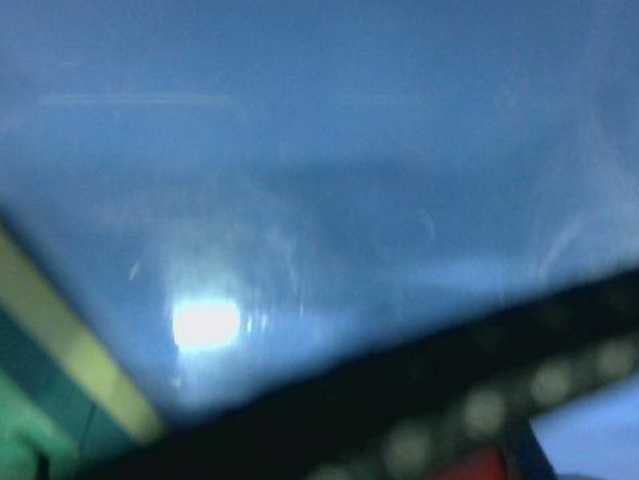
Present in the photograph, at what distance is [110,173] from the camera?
14.1cm

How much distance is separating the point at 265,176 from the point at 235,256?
29 mm

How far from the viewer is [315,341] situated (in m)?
0.19

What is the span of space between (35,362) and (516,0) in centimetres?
13.8

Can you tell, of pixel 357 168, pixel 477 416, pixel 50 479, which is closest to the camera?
pixel 477 416

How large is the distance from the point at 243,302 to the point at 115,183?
50 mm

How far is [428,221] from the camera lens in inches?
5.98

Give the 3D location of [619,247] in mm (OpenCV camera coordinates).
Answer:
(79, 2, 159)

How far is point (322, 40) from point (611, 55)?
5.7cm

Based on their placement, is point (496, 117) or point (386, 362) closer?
point (386, 362)

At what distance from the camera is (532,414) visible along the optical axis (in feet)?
0.32

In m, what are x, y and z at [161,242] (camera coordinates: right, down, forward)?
(-0.039, 0.000, 0.157)

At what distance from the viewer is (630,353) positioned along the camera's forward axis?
0.10 meters

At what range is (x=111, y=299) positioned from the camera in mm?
174

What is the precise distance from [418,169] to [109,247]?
79 millimetres

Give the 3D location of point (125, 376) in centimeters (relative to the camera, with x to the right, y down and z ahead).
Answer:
(-6.0, 4.2, 20.0)

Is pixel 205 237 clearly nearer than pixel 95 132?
No

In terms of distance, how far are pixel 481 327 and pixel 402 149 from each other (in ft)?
0.18

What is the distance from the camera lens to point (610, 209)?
5.86 inches

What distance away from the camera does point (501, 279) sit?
168 millimetres

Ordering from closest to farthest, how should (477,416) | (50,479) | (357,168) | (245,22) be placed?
(477,416) < (245,22) < (357,168) < (50,479)

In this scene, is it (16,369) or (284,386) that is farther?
(16,369)

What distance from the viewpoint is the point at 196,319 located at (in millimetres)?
181
